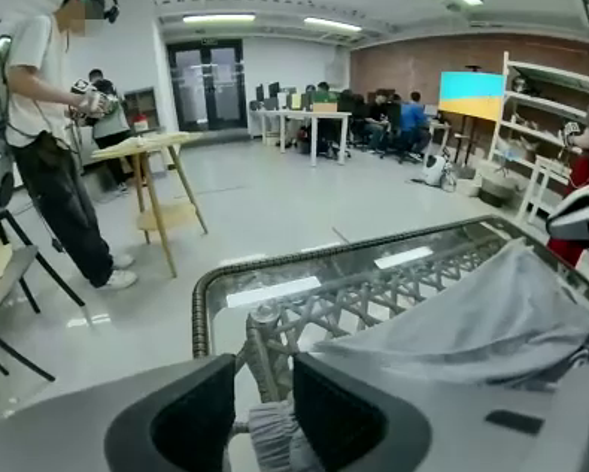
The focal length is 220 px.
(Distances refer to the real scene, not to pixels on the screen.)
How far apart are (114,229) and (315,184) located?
2.12 metres

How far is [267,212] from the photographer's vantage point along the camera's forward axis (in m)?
1.92

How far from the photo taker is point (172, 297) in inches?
40.57

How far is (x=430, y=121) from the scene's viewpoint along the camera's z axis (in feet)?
12.04

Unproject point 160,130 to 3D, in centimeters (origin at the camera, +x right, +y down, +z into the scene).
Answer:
(-191.2, -158.3, 278.2)

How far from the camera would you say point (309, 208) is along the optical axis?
79.98 inches

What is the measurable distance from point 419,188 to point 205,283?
3036 mm

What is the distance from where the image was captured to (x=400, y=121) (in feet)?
11.83

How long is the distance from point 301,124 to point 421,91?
257.0 centimetres

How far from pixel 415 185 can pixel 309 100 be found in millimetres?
1786

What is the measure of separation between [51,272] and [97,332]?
1.297ft

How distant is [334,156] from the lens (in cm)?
379.8

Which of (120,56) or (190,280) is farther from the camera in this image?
(120,56)

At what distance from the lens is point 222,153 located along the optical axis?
4094mm

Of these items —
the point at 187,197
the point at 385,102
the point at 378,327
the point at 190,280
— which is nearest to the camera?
the point at 378,327

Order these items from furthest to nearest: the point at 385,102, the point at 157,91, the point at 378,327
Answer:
the point at 385,102
the point at 157,91
the point at 378,327

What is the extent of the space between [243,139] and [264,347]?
5863 mm

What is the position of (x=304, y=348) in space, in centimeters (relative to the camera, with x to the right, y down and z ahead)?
(1.1, 9.9, 18.6)

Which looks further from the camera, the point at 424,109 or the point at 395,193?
the point at 424,109

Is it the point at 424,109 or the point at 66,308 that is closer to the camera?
the point at 66,308

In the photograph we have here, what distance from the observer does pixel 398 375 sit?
0.15m

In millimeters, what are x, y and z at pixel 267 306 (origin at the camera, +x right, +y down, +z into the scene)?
(-26, 72, 221)

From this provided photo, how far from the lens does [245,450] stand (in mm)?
113
